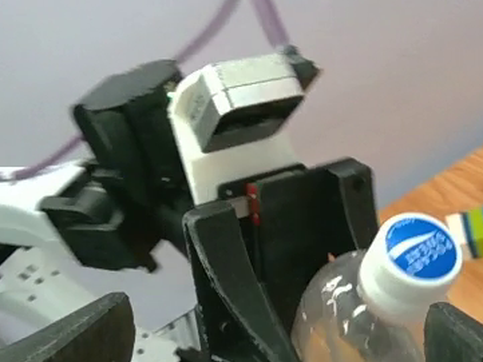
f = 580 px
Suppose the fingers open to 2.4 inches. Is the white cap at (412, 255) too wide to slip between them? no
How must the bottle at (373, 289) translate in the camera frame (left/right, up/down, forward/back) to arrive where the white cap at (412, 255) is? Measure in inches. right 0.5 inches; up 0.5 inches; back 0.3 inches
